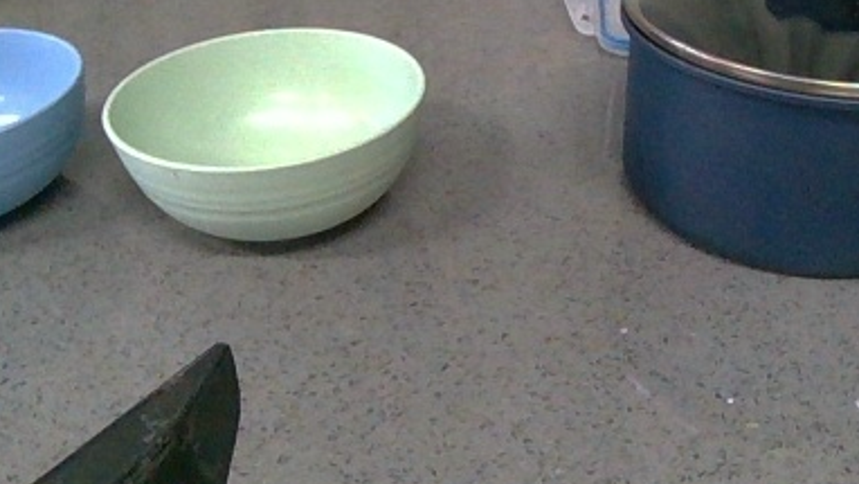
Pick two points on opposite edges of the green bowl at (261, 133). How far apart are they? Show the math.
Physical size ≈ 12.4 cm
Edges: (109, 135), (414, 135)
Apparent size = 414 - 109 = 305 px
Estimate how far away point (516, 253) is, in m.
0.380
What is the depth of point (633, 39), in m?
0.378
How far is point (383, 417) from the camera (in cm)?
30.0
